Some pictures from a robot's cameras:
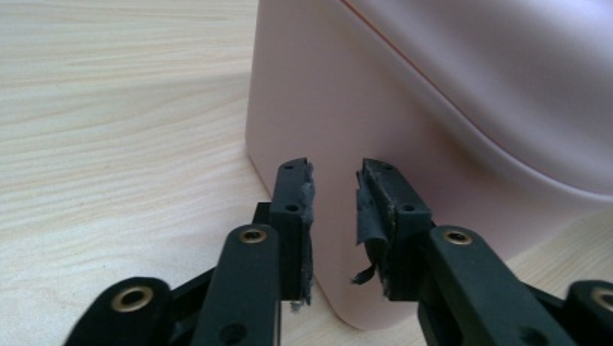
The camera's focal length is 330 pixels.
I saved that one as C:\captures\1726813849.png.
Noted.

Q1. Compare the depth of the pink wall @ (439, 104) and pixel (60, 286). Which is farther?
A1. Pixel (60, 286) is deeper.

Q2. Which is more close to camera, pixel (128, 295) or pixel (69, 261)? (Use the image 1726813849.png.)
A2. Pixel (128, 295) is nearer the lens.

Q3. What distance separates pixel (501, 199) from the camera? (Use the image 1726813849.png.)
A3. Depth: 7.3 cm.

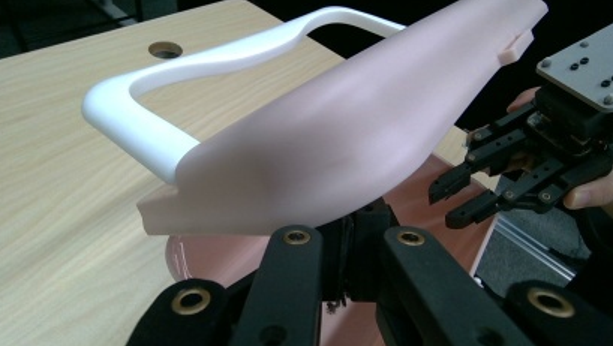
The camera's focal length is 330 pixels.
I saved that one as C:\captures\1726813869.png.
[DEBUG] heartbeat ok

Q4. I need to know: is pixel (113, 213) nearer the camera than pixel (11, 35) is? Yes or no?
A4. yes

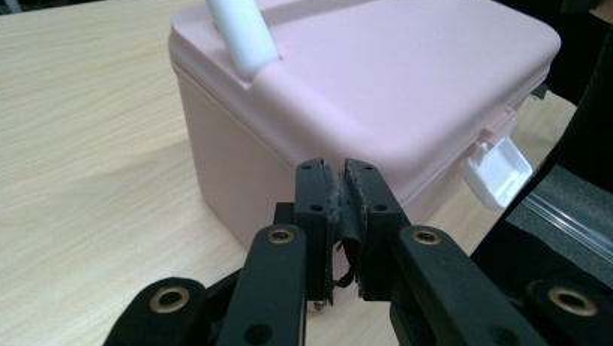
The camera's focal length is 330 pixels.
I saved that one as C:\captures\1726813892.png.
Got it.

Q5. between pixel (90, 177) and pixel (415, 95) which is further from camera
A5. Pixel (90, 177) is further.

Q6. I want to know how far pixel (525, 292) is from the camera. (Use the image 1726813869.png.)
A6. It's roughly 5.7 cm from the lens.

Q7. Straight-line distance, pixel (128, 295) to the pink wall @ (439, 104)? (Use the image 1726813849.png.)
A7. approx 7.5 cm

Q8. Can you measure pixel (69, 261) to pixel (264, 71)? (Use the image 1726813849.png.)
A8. My estimate is 13.1 cm.

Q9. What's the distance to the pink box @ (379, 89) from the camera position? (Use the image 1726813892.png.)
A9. 13.9 cm.

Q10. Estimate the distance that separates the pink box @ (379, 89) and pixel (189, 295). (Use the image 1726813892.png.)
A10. 11.3 cm or so.

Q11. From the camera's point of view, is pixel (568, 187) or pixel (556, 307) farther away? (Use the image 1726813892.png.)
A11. Pixel (568, 187) sits farther back.

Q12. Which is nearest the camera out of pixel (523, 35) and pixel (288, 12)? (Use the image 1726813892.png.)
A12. Pixel (288, 12) is closer.

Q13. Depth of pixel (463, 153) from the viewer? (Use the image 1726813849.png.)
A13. Looks like 7.4 cm.

